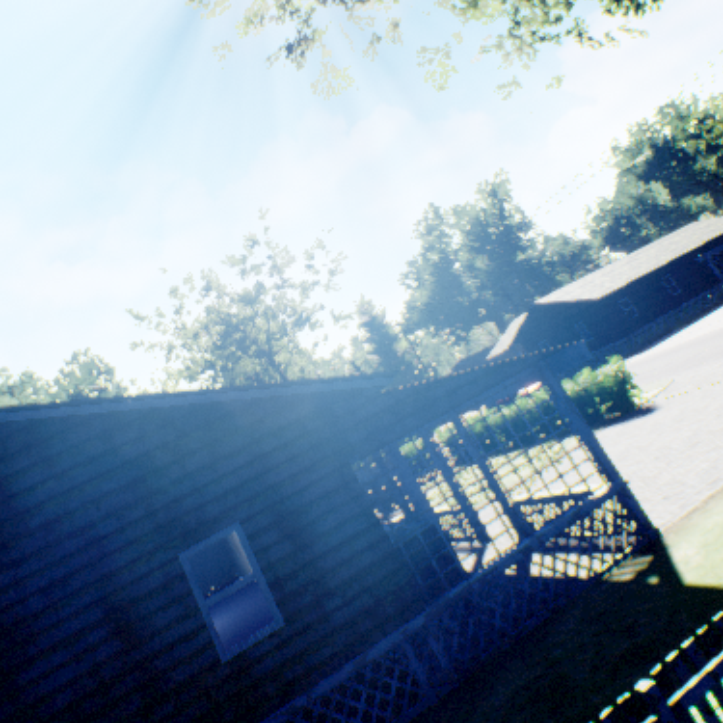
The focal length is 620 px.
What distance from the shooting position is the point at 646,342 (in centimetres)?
4764

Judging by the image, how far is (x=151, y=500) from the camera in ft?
31.6

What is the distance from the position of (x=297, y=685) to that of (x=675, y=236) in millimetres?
60952

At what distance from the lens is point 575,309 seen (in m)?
52.5

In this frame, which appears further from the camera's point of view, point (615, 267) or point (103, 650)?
point (615, 267)

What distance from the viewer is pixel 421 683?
10.4 m

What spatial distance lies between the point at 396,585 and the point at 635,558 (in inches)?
168

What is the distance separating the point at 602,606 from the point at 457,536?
8.77 metres

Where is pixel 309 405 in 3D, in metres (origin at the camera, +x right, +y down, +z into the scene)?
(-0.98, 0.71, 10.90)

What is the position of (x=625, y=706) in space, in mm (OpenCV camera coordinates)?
(1892, 2509, 5463)

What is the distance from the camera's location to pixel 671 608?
9.70 m

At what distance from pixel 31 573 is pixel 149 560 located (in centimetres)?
166

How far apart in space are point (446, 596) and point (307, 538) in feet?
7.79

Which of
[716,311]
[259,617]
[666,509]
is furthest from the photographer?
[716,311]

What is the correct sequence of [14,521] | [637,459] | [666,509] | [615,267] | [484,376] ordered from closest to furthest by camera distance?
[14,521] < [484,376] < [666,509] < [637,459] < [615,267]

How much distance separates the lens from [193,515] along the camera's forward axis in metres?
9.81

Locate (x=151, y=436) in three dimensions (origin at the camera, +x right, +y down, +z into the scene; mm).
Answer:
(-3444, 1189, 9871)

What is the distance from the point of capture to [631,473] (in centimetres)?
1728

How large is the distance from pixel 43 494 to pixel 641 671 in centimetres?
819

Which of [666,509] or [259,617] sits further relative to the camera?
[259,617]

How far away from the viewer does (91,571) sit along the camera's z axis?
912cm

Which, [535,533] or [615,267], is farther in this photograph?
[615,267]

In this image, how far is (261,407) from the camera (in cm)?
1060
